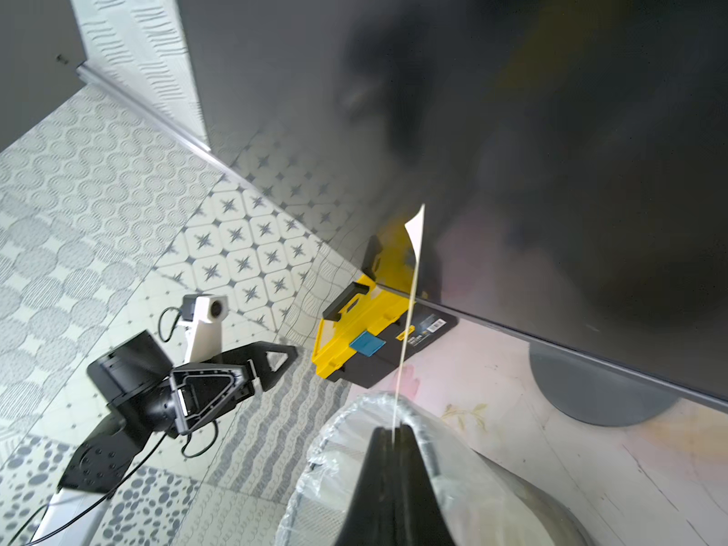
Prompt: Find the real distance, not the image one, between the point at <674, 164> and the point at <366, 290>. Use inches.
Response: 24

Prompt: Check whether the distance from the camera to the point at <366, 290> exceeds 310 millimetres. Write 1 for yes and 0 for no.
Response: 1

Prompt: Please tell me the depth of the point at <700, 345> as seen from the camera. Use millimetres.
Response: 151

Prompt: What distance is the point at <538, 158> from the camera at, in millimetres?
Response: 122

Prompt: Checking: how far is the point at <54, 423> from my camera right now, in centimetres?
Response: 67

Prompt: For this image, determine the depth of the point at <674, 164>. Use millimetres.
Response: 94

